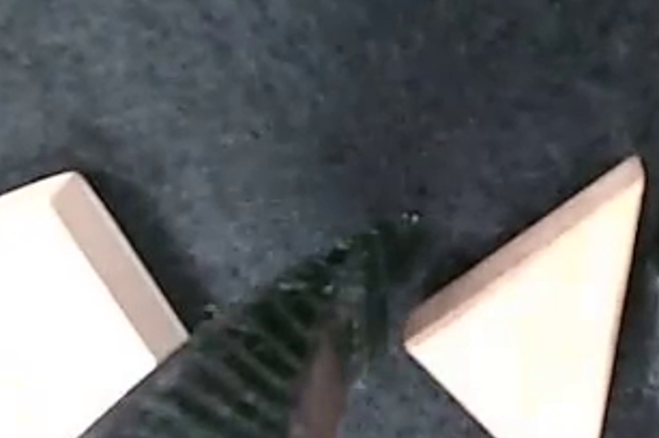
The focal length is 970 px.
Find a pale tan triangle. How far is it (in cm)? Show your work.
Position in the image: (516, 336)
Edges: (422, 306), (614, 340)
Size in the image = sqrt((614 - 422)^2 + (340 - 306)^2) = 195 px
Real size ≈ 2.3 cm
Depth = focal length * real size / size in the image = 970 * 2.3 / 195 = 11.4 cm
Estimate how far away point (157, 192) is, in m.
0.116
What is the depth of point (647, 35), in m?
0.102
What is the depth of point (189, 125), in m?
0.112
